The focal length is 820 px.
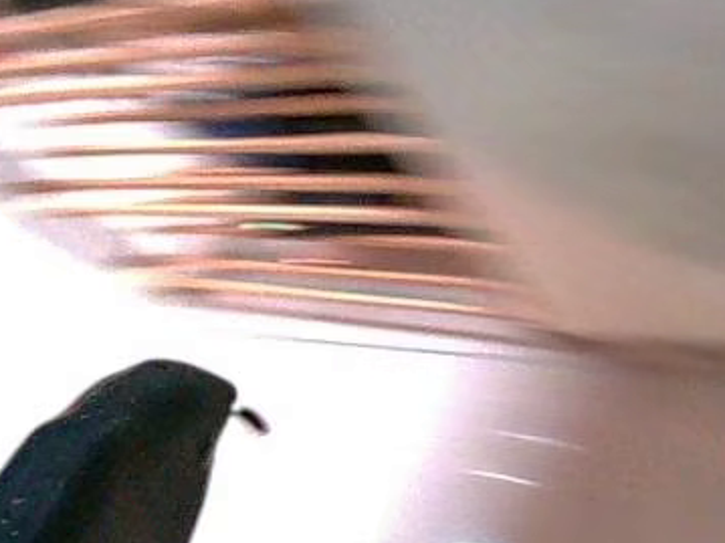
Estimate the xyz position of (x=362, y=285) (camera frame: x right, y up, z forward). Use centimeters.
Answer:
(0.2, -1.7, 96.2)

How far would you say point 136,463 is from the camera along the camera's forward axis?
0.249 feet

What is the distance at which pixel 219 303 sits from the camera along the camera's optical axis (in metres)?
1.078

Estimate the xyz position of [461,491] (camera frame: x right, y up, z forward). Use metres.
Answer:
(0.103, -0.228, 0.828)

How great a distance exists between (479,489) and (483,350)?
0.148 meters

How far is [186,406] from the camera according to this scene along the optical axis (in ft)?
0.293

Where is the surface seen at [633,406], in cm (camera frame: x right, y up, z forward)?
(27.3, -13.6, 79.9)

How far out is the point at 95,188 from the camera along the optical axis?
0.967m

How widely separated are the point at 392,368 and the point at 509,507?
203mm

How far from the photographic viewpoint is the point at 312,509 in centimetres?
89.4

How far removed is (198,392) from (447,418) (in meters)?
0.789

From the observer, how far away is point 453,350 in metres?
0.885

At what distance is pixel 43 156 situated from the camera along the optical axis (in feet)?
3.082

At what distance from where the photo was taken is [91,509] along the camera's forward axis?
68 mm

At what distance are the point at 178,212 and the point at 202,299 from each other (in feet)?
0.527

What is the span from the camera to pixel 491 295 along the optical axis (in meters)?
0.875
